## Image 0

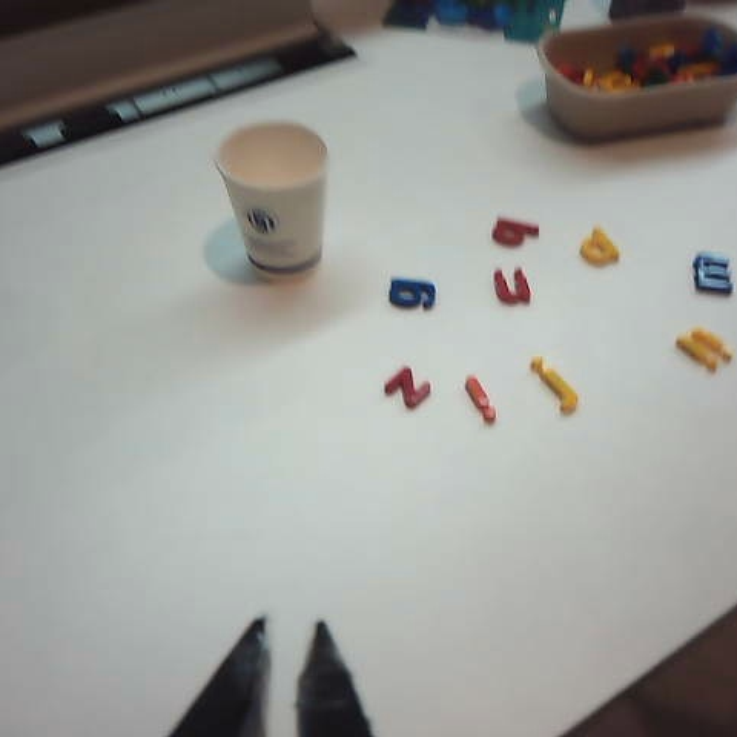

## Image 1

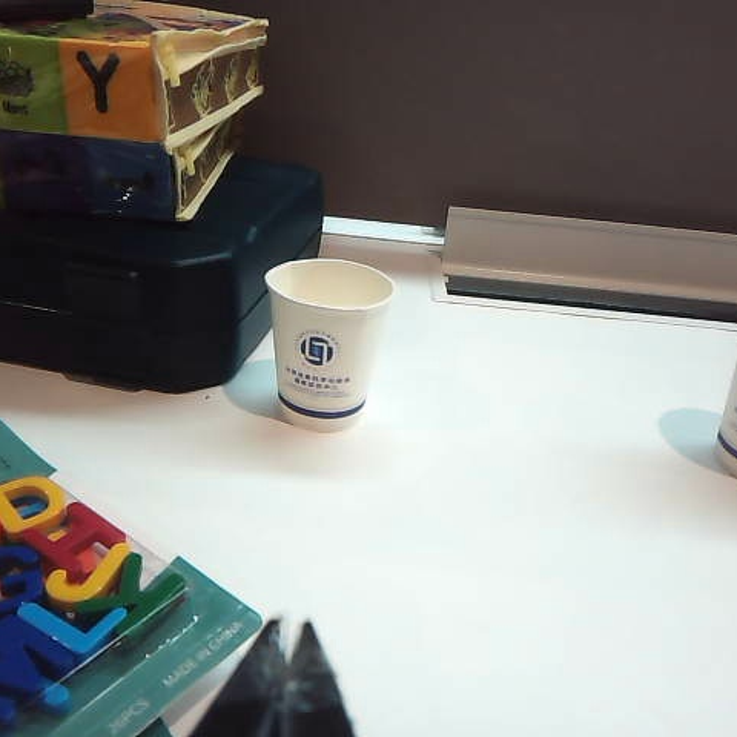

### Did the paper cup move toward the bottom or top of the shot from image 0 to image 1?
Bottom

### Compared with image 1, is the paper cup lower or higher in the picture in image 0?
Higher

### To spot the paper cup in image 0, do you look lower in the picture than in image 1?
No

